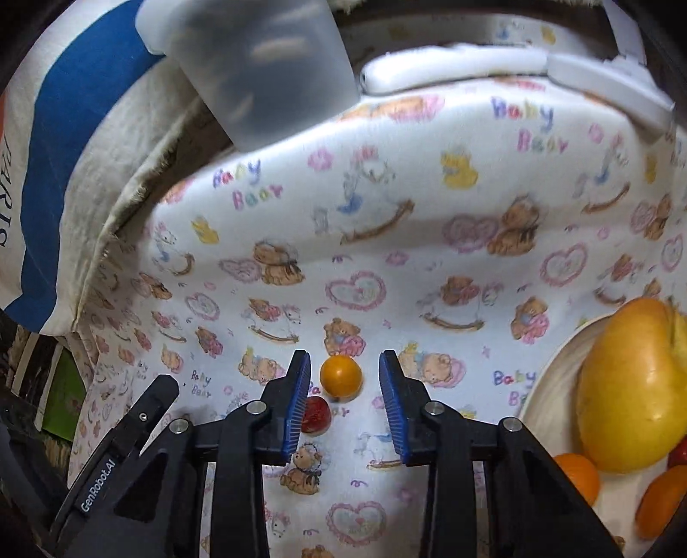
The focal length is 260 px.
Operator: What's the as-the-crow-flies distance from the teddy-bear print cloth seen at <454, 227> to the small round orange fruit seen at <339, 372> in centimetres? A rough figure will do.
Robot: That's roughly 11 cm.
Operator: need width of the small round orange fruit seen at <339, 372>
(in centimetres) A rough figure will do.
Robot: Close to 3 cm.
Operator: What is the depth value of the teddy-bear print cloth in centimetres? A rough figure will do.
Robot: About 11 cm.
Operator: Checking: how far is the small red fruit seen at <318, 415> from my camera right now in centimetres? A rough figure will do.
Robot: Roughly 15 cm.
